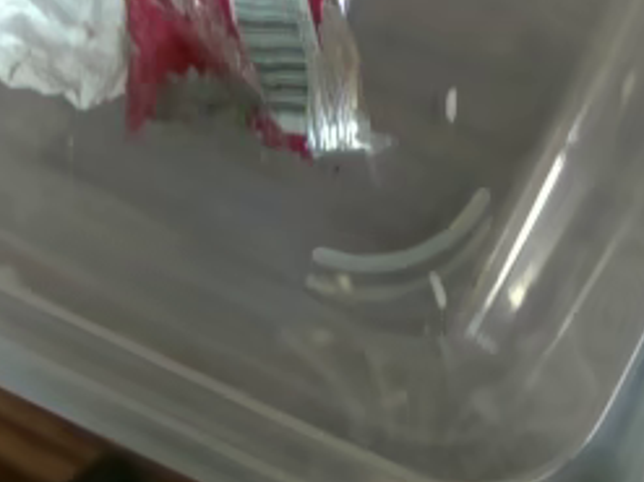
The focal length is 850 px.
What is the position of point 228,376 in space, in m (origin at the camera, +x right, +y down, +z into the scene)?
(-0.020, 0.029, 0.184)

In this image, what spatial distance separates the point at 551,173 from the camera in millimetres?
181

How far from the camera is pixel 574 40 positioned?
180 mm

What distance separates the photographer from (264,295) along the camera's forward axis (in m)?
0.181

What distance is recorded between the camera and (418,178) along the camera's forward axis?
18.3 cm

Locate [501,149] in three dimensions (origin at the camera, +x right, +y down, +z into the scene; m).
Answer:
(0.039, -0.020, 0.182)

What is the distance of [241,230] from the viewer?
0.180 meters

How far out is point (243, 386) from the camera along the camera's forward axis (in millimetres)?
183

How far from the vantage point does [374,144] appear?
18.1 cm

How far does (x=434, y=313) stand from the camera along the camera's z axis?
18.0 centimetres

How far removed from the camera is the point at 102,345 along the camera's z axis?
0.616ft
